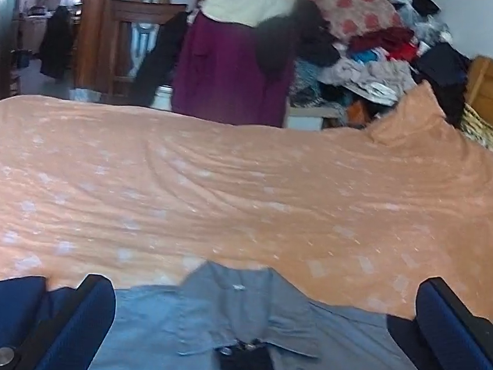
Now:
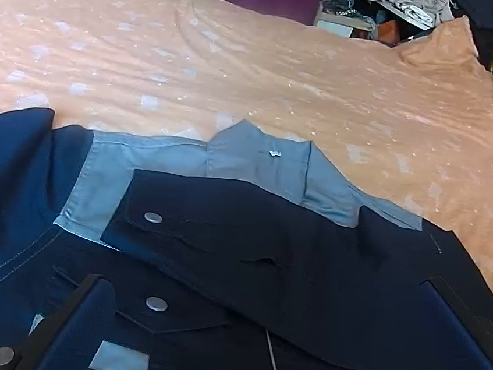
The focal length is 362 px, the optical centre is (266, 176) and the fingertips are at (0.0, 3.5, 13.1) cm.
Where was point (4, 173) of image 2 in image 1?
[14, 337]
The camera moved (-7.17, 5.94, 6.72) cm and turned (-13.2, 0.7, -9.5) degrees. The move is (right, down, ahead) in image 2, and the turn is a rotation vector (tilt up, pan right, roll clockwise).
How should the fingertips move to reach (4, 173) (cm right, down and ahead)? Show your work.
In image 1: (14, 337)
Lens distortion: too large to triangulate
Depth ~ 24.6 cm
Right of the camera ~ -22.1 cm
Down from the camera ~ -0.3 cm
From the fingertips = (right, down, depth) - fingertips = (-22.1, -0.3, 24.6) - (0.0, 3.5, 13.1) = (-22.1, -3.8, 11.5) cm
Is that point where the fingertips would close? no
